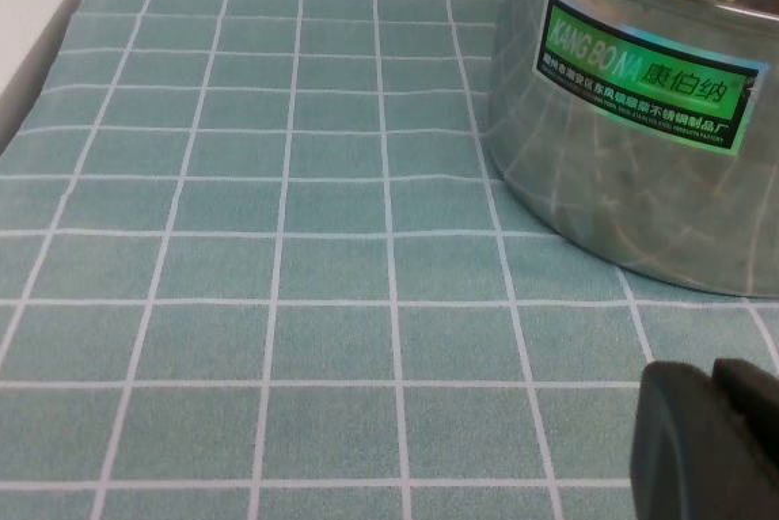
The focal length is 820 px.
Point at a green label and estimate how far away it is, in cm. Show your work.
Location: (646, 87)
Endpoints: (541, 42), (746, 114)
Size in pixels = sqrt((746 - 541)**2 + (114 - 42)**2) = 217 px
Physical size ~ 8.4 cm
Depth = focal length * physical size / size in pixels = 820 * 8.4 / 217 = 31.7 cm
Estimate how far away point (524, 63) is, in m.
0.353
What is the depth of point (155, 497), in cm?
26.7
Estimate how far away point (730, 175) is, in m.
0.309
